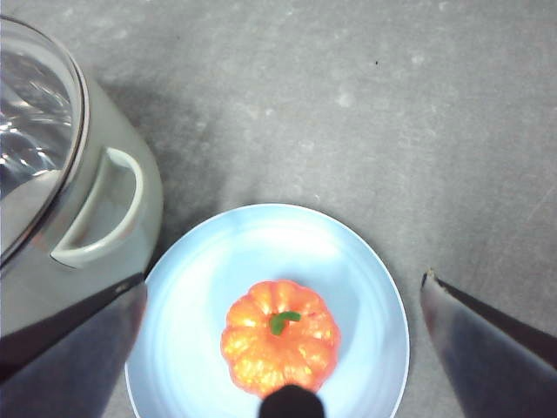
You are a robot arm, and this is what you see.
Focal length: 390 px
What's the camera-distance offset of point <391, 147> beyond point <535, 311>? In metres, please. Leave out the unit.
0.067
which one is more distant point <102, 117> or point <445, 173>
point <445, 173>
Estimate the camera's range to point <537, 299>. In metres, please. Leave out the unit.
0.291
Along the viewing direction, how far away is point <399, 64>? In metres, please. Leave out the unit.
0.393
